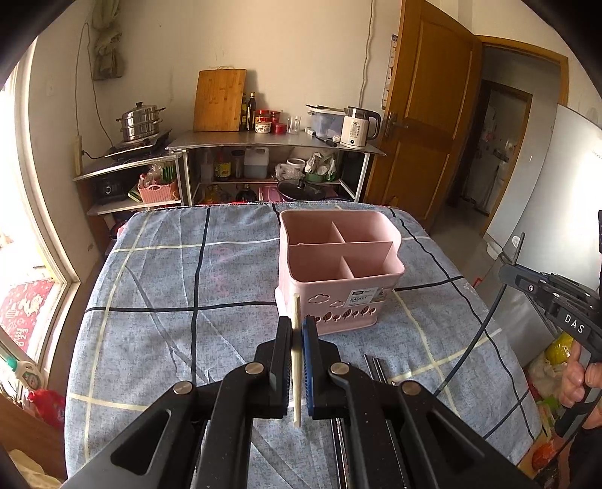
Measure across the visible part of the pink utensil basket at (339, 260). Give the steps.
Physical span ≈ 17.0 cm
Opposite edges: (339, 331), (340, 210)
Span in the image = sqrt((340 - 339)^2 + (331 - 210)^2) = 121 px
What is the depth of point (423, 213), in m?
1.723
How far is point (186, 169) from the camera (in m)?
1.040
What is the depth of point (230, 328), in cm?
30.1
